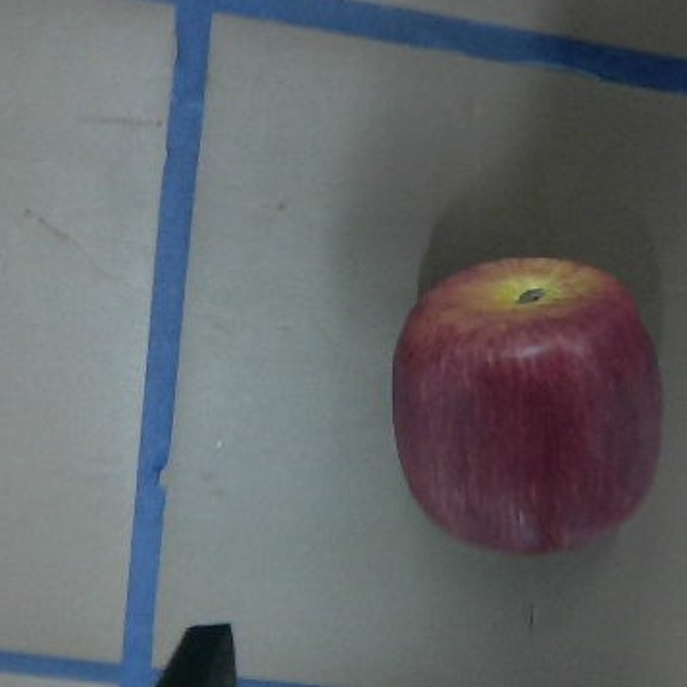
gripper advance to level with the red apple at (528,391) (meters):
0.06
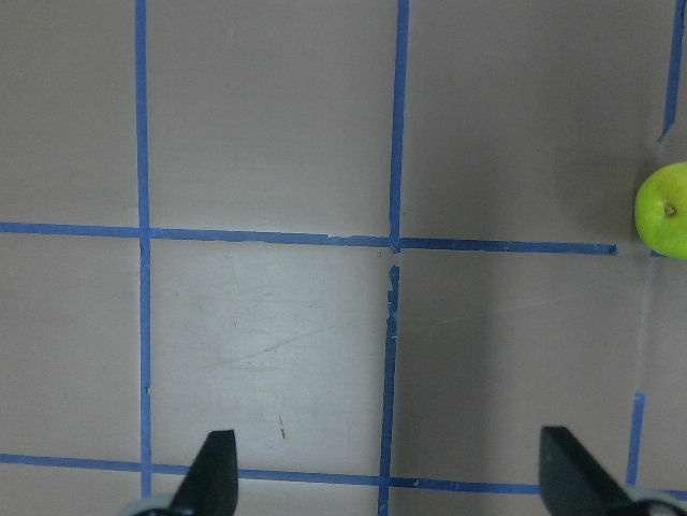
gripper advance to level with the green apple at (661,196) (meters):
0.27
